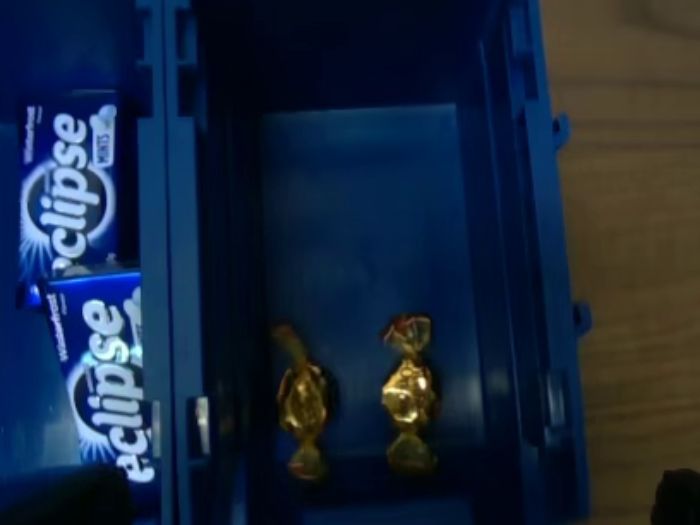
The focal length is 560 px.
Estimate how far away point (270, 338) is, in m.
0.211
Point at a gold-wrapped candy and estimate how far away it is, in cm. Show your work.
Position in the image: (407, 333)
Edge pixels: (407, 314), (411, 472)
Span in pixels = sqrt((411 - 407)^2 + (472 - 314)^2) = 158 px
True span ≈ 5.7 cm
Distance = focal length * true span / span in pixels = 560 * 5.7 / 158 = 20.2 cm
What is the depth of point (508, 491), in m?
0.183
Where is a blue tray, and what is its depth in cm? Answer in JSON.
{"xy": [364, 131], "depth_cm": 22.6}
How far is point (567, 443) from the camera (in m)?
0.141
